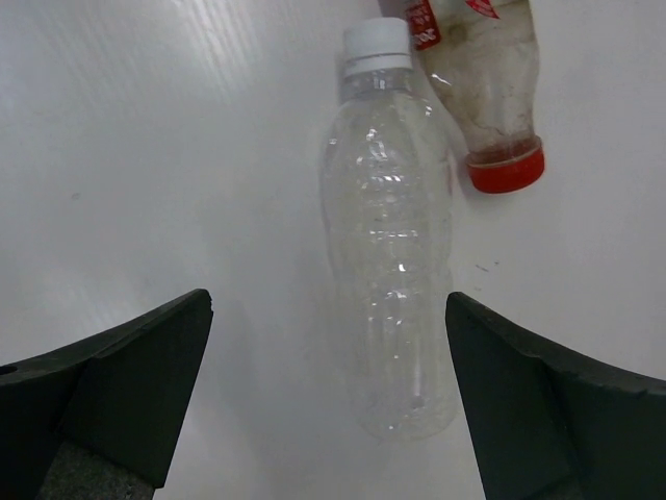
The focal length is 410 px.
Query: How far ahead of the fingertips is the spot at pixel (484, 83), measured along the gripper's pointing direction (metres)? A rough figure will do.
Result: About 0.11 m along the axis.
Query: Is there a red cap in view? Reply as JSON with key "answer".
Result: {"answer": "yes"}
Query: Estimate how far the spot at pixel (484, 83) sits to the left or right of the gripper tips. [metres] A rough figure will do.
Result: Something like 0.07 m right.
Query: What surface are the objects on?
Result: A smooth, pale grey surface
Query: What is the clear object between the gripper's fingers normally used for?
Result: Holding drinks
